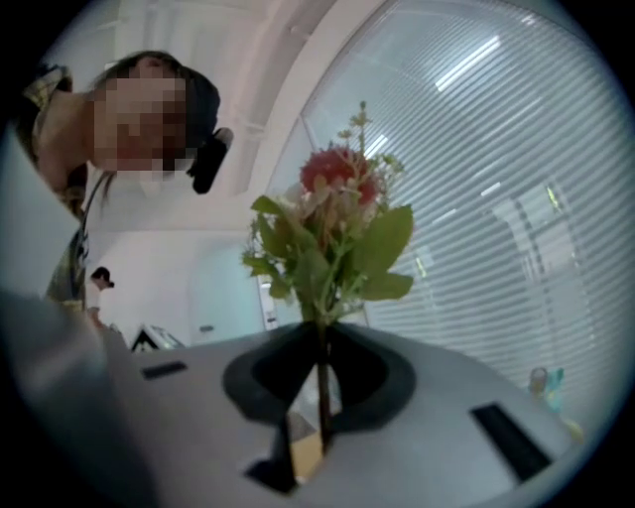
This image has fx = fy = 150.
[request] Compare the flowers @ (332, 223) with the spot at (241, 194): which one is closer to the camera? Format: JSON
[reply] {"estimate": "flowers @ (332, 223)"}
[request] Compare the spot at (355, 266) with the spot at (395, 309): which one is closer to the camera? Format: JSON
[reply] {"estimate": "spot at (355, 266)"}
[request] Compare the spot at (434, 301) with the spot at (385, 261): which one is closer to the camera? Format: JSON
[reply] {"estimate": "spot at (385, 261)"}
[request] Compare the spot at (404, 255) with the spot at (195, 272): which one is closer to the camera? Format: JSON
[reply] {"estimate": "spot at (404, 255)"}
[request] What distance is there between the spot at (195, 272) and the flowers @ (332, 223), in centimeters? Format: JSON
[reply] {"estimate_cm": 245.4}
[request] Find the distance between the spot at (355, 266) and the spot at (241, 194). Report lengths in centimeters. Format: JSON
[reply] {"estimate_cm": 324.4}
[request] Not the pixel distance, the real one: how far is the spot at (404, 255) from the spot at (434, 301), in centimeters? Format: JSON
[reply] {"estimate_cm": 14.4}
